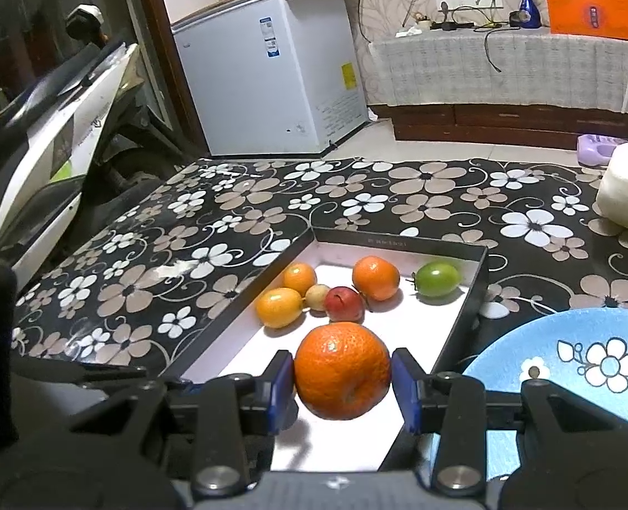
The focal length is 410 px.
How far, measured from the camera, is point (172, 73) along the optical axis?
2109mm

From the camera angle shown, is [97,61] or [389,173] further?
[97,61]

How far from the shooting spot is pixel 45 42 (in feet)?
6.826

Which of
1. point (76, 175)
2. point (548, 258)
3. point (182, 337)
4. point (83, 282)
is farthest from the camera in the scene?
point (76, 175)

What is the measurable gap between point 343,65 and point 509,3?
3.066ft

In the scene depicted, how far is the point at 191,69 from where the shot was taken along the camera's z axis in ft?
6.868

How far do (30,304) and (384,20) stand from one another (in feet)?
7.062

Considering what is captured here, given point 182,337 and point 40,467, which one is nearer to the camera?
point 40,467

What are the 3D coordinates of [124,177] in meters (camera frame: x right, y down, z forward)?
(-0.667, -0.271, 1.322)

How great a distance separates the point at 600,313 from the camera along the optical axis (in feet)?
0.737

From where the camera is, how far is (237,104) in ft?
6.779

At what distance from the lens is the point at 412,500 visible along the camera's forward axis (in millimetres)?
49

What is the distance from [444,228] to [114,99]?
3.769ft

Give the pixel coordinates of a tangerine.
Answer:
(342, 377)

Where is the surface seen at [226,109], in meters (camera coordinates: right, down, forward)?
(-0.483, -0.796, 2.130)

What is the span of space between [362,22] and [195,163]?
5.652 ft

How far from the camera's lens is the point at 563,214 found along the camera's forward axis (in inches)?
15.10

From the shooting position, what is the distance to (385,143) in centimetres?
196.5
